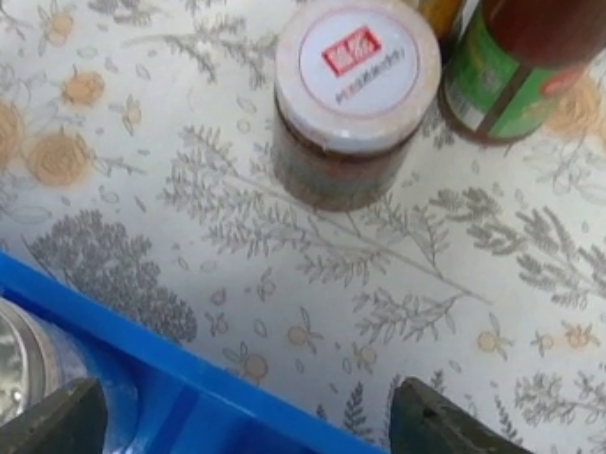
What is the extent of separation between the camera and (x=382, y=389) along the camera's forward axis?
35.2cm

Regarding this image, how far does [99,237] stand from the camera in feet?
1.20

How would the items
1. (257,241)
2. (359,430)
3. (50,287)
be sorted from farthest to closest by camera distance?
(257,241) → (359,430) → (50,287)

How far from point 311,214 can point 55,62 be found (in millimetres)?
153

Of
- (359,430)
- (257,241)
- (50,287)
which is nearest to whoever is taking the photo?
(50,287)

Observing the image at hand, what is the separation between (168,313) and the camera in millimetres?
358

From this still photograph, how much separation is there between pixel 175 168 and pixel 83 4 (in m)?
0.10

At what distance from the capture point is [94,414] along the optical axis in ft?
0.45

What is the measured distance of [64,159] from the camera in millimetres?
376

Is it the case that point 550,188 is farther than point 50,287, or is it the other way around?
point 550,188

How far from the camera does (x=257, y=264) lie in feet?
1.20

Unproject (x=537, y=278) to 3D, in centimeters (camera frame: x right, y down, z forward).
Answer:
(11.1, 2.5, 37.0)

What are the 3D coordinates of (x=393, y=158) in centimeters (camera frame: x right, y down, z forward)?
(3.5, -2.7, 31.4)

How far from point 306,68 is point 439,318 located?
5.52 inches

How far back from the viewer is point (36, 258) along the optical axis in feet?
1.19

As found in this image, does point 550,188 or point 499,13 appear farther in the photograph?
point 550,188

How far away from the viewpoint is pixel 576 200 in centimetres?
38.1

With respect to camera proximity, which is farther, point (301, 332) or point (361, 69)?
point (301, 332)

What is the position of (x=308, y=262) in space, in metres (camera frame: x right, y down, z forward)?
(0.002, 0.017, 0.367)

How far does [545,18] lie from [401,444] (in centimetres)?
19.7

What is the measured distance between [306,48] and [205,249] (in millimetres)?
118

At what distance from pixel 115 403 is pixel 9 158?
0.498 ft

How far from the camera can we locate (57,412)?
118 millimetres
